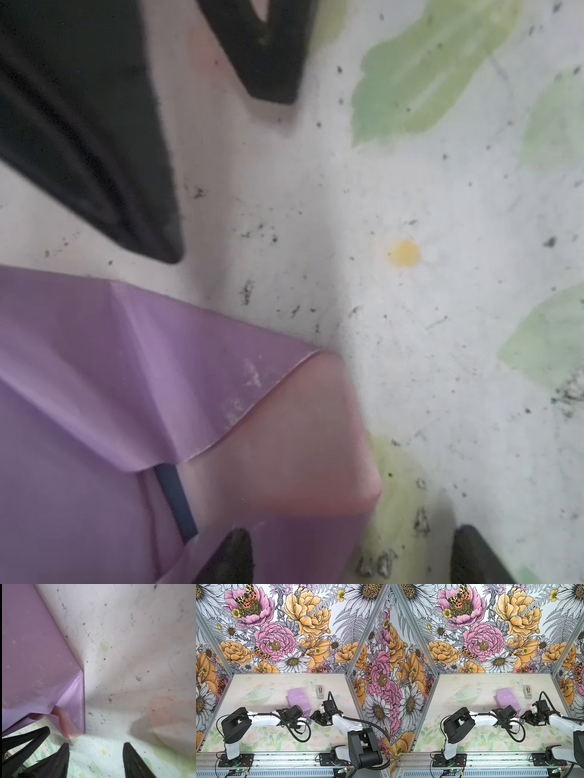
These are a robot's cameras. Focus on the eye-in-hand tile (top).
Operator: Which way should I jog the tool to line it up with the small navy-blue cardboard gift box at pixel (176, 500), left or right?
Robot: left
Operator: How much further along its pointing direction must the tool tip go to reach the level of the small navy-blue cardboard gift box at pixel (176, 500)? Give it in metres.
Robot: roughly 0.026 m
